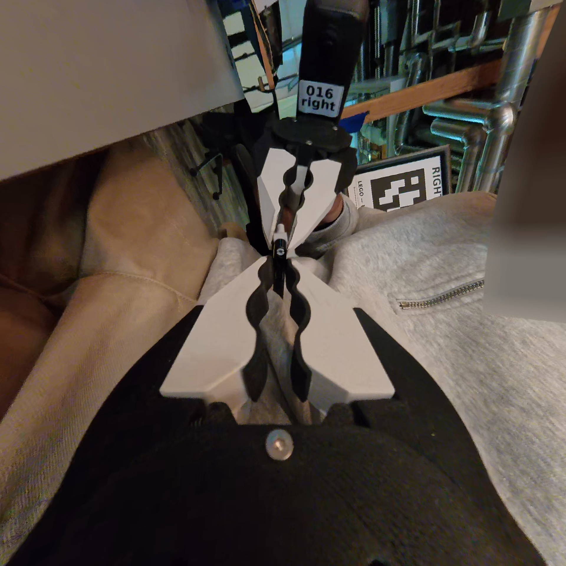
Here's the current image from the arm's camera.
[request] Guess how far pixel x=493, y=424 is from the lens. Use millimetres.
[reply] 123
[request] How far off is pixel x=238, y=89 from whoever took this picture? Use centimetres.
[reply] 46.2
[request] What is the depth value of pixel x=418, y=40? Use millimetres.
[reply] 3176
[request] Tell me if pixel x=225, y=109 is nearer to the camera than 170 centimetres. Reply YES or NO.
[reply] NO
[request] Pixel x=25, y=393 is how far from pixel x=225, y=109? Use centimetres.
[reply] 366.0
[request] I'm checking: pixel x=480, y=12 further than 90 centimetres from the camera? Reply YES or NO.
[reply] YES
